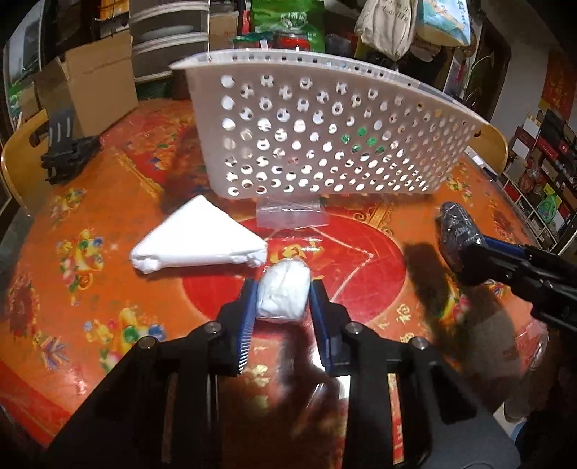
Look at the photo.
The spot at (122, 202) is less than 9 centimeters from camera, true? No.
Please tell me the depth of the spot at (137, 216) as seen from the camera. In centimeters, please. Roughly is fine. 18 centimeters.
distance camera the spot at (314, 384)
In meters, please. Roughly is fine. 0.11 meters.
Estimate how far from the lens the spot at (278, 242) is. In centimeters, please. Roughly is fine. 18 centimeters.
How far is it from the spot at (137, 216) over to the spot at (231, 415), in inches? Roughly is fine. 7 inches.
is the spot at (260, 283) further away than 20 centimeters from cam No.
